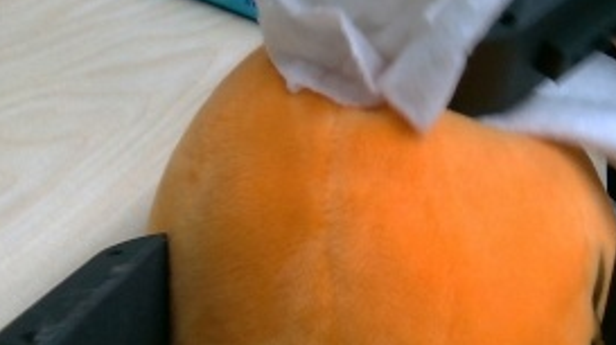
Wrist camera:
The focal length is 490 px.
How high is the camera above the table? 14.2 centimetres
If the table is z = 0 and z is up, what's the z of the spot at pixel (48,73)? 0.0 centimetres
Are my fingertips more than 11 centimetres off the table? no
